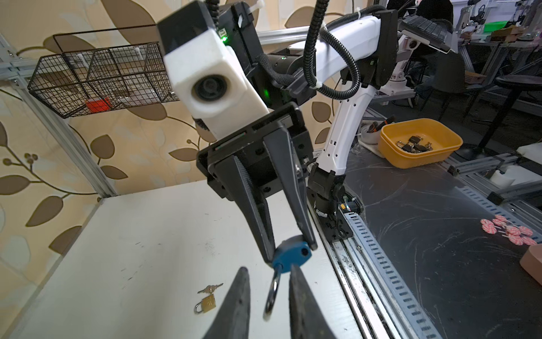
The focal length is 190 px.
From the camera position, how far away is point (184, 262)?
0.482 meters

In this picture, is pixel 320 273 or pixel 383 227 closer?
pixel 320 273

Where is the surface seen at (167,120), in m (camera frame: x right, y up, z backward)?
(-0.362, 0.163, -0.665)

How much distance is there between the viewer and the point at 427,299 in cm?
37.3

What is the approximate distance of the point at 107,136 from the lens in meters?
0.655

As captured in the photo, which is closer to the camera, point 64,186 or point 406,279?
point 406,279

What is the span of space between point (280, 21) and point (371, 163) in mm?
544

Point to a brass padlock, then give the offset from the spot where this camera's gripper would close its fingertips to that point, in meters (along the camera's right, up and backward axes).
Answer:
[207,303], offset (-0.134, -0.215, -0.307)

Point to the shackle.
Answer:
(271,293)

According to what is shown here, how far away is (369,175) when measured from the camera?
26.12 inches

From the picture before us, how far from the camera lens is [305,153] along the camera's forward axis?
0.182 m

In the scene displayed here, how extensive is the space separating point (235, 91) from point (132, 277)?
0.560 m

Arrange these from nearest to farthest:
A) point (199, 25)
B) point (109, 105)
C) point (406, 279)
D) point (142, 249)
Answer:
point (199, 25)
point (406, 279)
point (109, 105)
point (142, 249)

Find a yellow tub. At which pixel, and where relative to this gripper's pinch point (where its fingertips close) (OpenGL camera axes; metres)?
(419, 143), offset (0.572, 0.143, -0.626)

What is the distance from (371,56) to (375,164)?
17.34 inches

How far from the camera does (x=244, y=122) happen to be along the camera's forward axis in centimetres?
16.0

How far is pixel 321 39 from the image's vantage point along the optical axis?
270 millimetres

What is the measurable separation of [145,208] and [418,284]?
30.88 inches

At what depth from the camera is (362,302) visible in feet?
1.255

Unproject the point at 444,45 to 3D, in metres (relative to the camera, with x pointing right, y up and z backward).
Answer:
(0.471, 0.313, -0.510)
